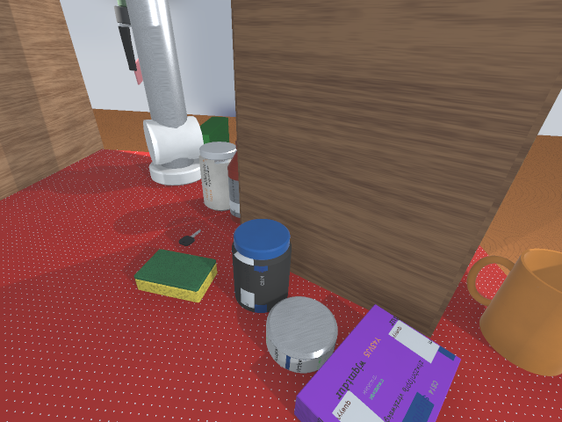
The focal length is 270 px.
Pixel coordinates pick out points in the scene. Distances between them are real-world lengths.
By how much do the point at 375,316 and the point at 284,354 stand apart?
4.75 inches

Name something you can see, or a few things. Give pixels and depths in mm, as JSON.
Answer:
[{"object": "can", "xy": [300, 334], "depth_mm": 310}, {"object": "jar", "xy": [216, 173], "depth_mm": 545}, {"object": "mug", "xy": [525, 310], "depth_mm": 303}, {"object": "sponge", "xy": [176, 275], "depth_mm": 388}]

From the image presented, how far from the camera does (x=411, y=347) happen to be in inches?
11.75

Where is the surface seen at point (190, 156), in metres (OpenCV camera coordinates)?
(-0.232, -0.139, 0.703)

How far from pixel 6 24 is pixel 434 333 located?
0.991m

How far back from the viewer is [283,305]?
343mm

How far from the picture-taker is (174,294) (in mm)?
384

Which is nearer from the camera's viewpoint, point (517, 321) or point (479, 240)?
point (479, 240)

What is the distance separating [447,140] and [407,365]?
0.744 feet

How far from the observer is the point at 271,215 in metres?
0.414

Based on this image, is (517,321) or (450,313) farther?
(450,313)

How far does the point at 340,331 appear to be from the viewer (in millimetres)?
354

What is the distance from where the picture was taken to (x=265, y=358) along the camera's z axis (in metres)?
0.320

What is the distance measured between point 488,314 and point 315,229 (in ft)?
0.815

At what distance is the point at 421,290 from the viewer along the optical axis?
0.327 meters

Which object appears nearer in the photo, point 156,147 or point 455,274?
point 455,274

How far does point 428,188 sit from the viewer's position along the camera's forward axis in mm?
275

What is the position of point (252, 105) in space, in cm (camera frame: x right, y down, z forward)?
(-3.7, -13.6, 35.0)
